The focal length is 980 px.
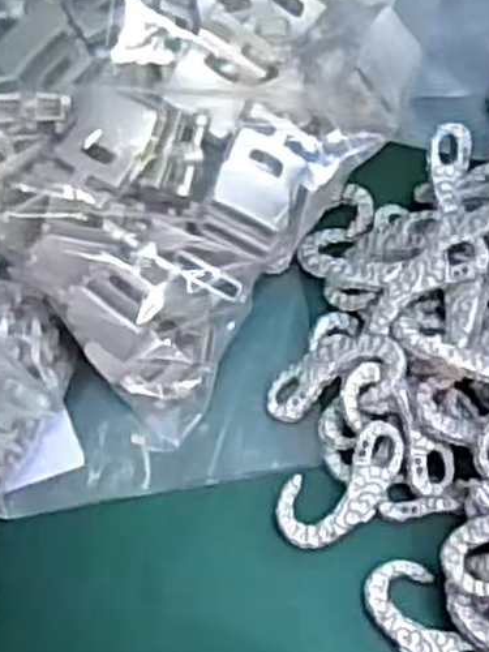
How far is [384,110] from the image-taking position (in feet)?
1.067

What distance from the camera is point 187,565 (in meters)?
0.326

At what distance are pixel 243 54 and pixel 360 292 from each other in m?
0.094

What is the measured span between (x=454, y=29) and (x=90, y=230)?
0.602 ft

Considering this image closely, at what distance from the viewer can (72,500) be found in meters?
0.329

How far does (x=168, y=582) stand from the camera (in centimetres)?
32.4

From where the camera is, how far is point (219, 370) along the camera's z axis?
1.122ft

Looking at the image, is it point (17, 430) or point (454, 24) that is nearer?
point (17, 430)

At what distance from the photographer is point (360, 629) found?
1.039ft

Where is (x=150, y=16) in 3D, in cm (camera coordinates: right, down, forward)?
(-3.0, -9.9, 32.3)

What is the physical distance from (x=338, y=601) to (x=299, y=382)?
0.075 metres

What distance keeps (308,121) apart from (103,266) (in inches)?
3.12

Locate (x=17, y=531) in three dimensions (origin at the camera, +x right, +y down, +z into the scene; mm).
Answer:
(-74, 67, 322)

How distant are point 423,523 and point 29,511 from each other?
132 millimetres

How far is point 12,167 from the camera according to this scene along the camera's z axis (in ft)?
0.985

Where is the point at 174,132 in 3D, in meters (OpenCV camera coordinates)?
(-0.021, -0.059, 0.304)

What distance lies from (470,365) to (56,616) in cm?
15.7

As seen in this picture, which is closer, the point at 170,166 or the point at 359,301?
the point at 170,166

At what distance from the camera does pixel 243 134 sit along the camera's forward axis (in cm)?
30.6

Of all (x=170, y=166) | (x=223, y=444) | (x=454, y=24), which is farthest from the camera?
(x=454, y=24)

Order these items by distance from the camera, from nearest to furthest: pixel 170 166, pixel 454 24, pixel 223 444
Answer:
pixel 170 166 < pixel 223 444 < pixel 454 24

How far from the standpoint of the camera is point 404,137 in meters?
0.391

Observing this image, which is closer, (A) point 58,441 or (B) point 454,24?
(A) point 58,441
